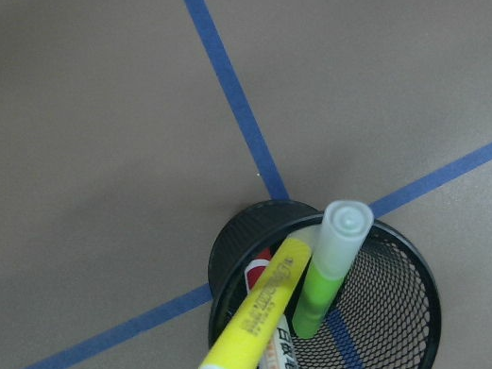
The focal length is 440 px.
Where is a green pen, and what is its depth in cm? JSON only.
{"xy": [347, 222], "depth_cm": 14.4}
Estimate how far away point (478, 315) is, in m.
0.282
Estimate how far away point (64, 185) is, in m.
0.232
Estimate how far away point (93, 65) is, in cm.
22.9
